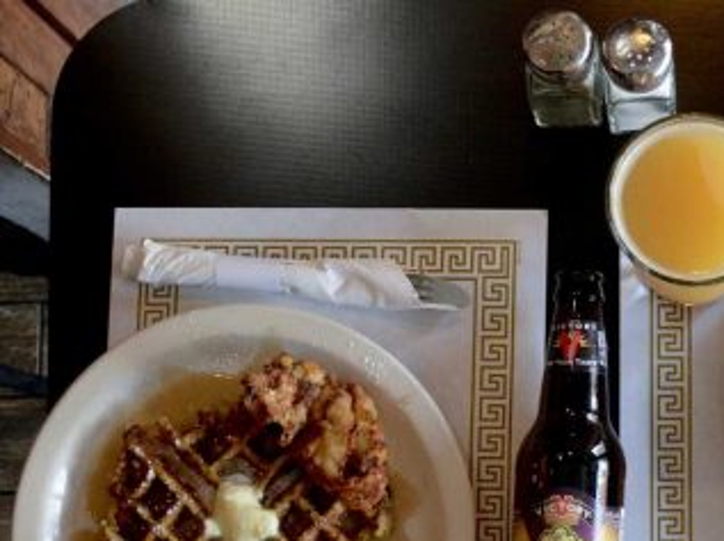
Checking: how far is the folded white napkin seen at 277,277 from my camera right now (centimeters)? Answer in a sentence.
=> Seen from the camera, the folded white napkin seen at 277,277 lies at a depth of 101.5 cm.
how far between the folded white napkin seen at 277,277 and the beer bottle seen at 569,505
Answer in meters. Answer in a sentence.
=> The folded white napkin seen at 277,277 and the beer bottle seen at 569,505 are 0.219 m apart.
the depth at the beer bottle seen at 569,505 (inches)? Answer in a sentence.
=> The beer bottle seen at 569,505 sits 37.6 in from the camera.
